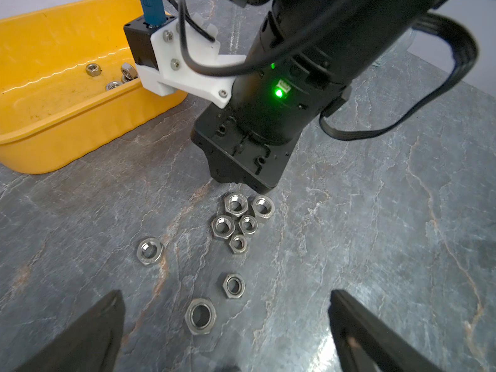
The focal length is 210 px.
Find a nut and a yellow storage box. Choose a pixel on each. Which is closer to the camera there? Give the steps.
Nut: at (201, 316), depth ≈ 17.6 cm
Yellow storage box: at (11, 96), depth ≈ 25.8 cm
Depths: 17.6 < 25.8
Closer: nut
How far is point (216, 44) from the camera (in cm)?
15.3
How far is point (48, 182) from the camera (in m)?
0.217
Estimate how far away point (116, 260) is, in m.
0.189
